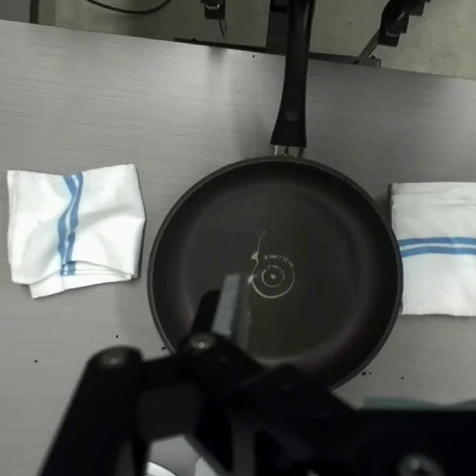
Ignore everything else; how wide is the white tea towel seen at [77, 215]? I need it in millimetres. It's about 168 mm across.
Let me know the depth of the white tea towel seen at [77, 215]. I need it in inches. 24.4 in, roughly.
